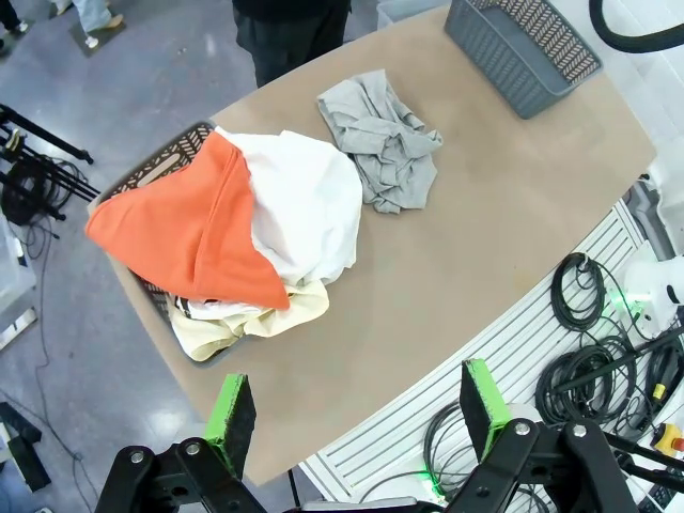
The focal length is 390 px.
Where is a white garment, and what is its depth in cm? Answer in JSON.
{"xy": [305, 182], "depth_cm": 50.1}
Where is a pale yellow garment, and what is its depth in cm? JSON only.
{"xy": [200, 337], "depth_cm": 46.4}
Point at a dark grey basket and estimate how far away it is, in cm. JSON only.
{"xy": [524, 45], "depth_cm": 74.2}
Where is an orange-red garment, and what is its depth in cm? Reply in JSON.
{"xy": [179, 230], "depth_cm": 44.3}
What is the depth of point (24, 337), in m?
1.36
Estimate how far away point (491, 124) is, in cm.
69.8
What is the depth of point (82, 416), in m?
1.34
